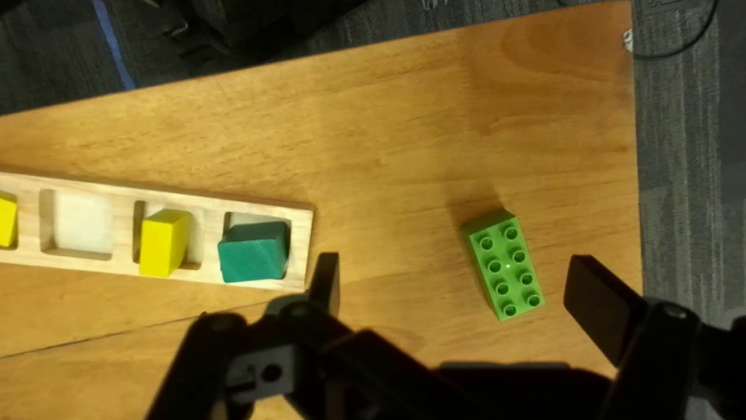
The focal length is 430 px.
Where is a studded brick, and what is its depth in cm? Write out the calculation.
Position in the image: (505, 272)
Edges: (486, 217), (522, 313)
Apparent size = sqrt((522 - 486)^2 + (313 - 217)^2) = 103 px
Actual size: about 6.6 cm
Distance = focal length * actual size / apparent size = 430 * 6.6 / 103 = 27.6 cm
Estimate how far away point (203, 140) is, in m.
0.254
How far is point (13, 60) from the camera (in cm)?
100.9
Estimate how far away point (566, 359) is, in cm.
30.7
